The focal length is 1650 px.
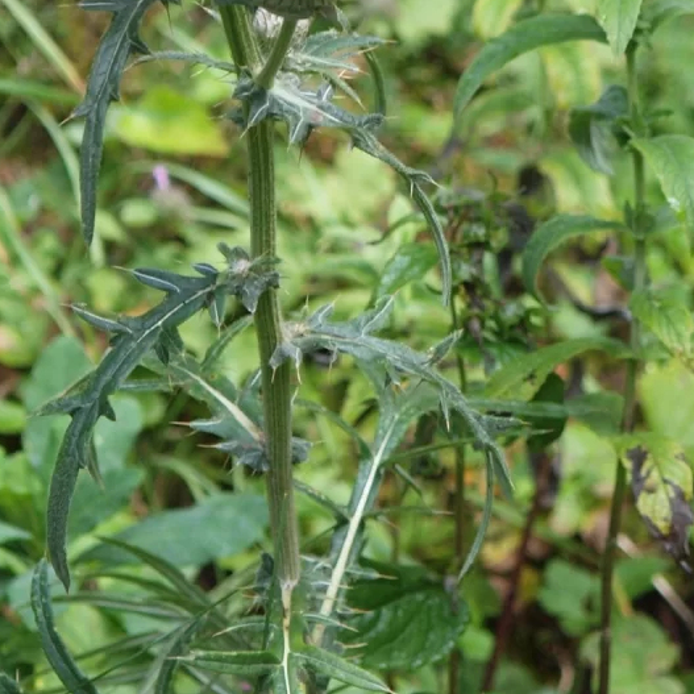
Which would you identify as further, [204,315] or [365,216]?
[365,216]

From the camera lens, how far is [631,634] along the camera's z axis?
3071 millimetres

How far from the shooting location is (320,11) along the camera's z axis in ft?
5.63

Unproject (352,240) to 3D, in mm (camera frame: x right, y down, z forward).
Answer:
(9, -200, 3088)

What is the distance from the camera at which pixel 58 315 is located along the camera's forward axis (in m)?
3.55

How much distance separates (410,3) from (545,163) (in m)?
1.52

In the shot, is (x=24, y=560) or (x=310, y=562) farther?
(x=24, y=560)

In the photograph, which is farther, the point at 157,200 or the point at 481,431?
the point at 157,200

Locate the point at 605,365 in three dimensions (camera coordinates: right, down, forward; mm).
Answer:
(571, 41, 3693)

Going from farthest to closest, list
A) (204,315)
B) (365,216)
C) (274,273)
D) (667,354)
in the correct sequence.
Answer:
(365,216), (204,315), (667,354), (274,273)

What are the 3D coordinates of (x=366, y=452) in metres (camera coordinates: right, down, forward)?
(0.02, 0.14, 2.13)

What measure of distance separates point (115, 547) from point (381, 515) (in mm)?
629

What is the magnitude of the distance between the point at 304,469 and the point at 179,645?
122 cm

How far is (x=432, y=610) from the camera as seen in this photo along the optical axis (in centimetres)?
236

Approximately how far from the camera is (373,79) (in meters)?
2.00

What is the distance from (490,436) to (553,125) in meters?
1.59

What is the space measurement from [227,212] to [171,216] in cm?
14

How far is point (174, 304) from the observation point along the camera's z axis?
6.02 feet

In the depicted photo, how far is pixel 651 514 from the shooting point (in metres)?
2.28

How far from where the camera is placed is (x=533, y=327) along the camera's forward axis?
8.50 feet

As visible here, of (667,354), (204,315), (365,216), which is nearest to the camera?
(667,354)

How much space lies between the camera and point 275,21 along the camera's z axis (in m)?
1.93

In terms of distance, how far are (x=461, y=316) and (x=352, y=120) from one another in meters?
0.83
